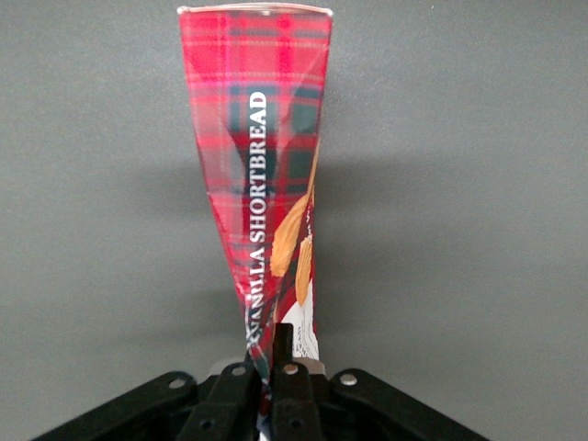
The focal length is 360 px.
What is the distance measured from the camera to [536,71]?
0.652 feet

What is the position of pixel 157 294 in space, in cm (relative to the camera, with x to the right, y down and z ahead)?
(-8.8, 4.4, 22.4)

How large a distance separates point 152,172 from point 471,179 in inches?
7.41

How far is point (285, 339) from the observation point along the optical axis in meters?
0.140

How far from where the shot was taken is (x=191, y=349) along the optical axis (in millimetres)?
236

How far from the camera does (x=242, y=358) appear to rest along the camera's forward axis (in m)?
0.239

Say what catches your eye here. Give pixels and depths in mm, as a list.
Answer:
- red cookie box (261,175): 94 mm

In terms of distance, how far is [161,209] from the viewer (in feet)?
0.690

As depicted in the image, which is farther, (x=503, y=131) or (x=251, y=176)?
(x=503, y=131)

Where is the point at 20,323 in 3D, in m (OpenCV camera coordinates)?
(-0.176, 0.063, 0.226)

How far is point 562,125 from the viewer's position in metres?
0.207

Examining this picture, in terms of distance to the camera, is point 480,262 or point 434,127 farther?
point 480,262

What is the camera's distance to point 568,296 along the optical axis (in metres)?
0.237

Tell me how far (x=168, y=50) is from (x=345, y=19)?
96 millimetres

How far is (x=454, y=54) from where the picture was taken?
19.5 cm

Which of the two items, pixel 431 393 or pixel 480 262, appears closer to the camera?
pixel 480 262

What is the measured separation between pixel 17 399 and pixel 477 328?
0.314m

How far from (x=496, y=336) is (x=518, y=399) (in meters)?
0.057
